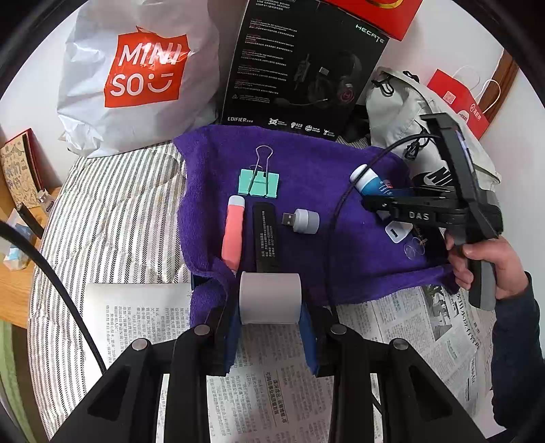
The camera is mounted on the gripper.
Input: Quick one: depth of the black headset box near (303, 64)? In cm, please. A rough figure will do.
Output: 21 centimetres
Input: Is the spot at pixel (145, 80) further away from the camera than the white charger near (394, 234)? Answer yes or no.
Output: No
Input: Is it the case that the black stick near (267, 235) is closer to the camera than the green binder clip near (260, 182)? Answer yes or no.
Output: Yes
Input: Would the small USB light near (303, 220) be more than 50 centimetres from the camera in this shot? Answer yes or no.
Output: No
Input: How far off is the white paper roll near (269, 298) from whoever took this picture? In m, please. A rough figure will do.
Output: 0.10 metres
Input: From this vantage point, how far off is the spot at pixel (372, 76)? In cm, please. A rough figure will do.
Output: 28 centimetres
